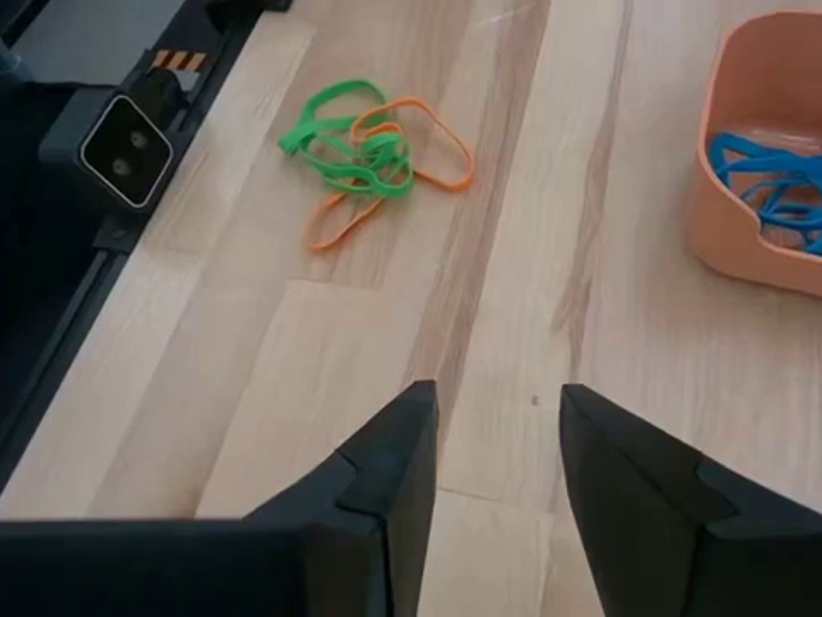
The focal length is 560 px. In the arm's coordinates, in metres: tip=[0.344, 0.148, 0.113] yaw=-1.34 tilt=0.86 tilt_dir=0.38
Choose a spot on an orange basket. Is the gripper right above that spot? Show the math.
Orange basket: pixel (814, 67)
Where the gripper would land: (527, 504)
Gap right in the picture ≈ 0.133 m
Gap up in the picture ≈ 0.167 m
Picture right, in the arm's axes = (cos(yaw), sin(yaw)) = (cos(-1.34), sin(-1.34)) = (0.229, -0.973)
Picture up, in the arm's axes = (-sin(yaw), cos(yaw)) = (0.973, 0.229)
Move = gap right × picture right + gap up × picture up = 0.133 × (0.229, -0.973) + 0.167 × (0.973, 0.229) = (0.193, -0.091) m
New position = tip + move = (0.344, 0.148) + (0.193, -0.091) = (0.537, 0.057) m
Length of the move = √(0.193² + (-0.091)²) = 0.213 m
Lined up (within 0.02 m)? 0.213 ≥ 0.02, so no
